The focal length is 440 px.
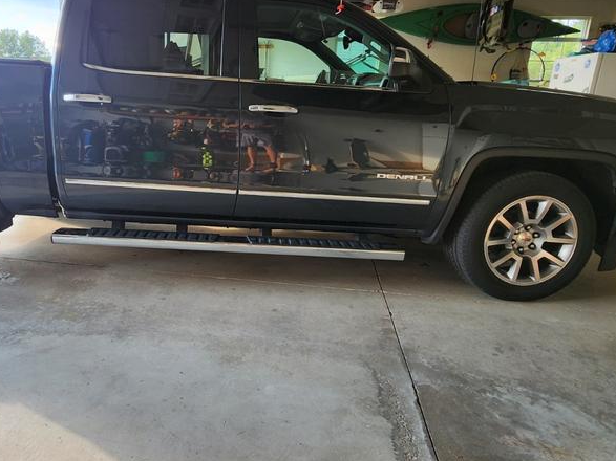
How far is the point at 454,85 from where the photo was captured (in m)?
2.88

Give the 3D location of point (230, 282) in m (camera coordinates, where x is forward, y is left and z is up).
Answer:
(3.08, 0.56, -0.36)

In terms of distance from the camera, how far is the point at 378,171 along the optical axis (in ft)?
9.27

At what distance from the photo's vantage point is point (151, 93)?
248 cm

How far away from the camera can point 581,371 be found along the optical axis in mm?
2533

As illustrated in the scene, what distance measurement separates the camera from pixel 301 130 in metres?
2.68

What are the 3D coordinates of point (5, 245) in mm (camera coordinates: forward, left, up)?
(3295, 2527, -133)

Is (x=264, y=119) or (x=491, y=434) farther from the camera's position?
(x=264, y=119)

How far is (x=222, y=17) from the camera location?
258 centimetres

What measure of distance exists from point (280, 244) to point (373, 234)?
72 cm

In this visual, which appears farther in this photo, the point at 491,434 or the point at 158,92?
the point at 158,92

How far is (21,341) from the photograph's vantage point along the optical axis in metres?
2.10

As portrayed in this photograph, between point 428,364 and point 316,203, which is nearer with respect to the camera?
point 428,364

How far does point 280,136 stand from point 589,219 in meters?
2.01

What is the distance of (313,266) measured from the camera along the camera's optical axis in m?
3.53

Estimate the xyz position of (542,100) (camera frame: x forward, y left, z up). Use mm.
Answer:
(2945, -1376, 805)

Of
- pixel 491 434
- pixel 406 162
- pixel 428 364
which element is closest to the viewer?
pixel 491 434

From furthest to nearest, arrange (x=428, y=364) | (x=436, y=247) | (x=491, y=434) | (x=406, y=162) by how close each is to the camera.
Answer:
(x=436, y=247), (x=406, y=162), (x=428, y=364), (x=491, y=434)

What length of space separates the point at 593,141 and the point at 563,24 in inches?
358

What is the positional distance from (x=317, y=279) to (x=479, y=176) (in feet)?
4.14

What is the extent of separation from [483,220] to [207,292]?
1818 millimetres

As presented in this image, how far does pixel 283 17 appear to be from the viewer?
2716mm

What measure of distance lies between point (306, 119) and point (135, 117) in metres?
1.04
